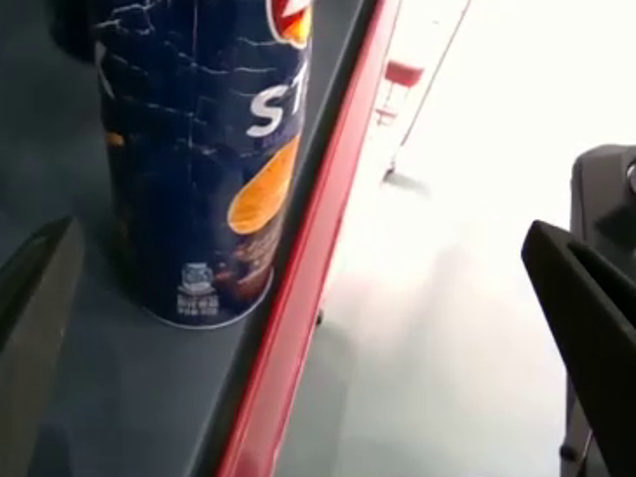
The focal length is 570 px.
Prompt: Find the distance between pixel <459, 211> and the camera.
Response: approximately 1.69 metres

Prompt: At what distance from the camera does pixel <378, 437> appear?
Response: approximately 1.23 metres

Prompt: what is distance of pixel <462, 167> to the camera
Response: approximately 1.80 metres

Prompt: Quick one: pixel <452, 169> nearer the lens than pixel <112, 411>? Reply YES or NO.
Response: NO

Prompt: I'm trying to tell which is farther from the camera, pixel <551, 91> or pixel <464, 409>.
Response: pixel <551, 91>

Prompt: How far do you reckon pixel <452, 169> is from pixel <464, 409>?
Response: approximately 0.77 metres

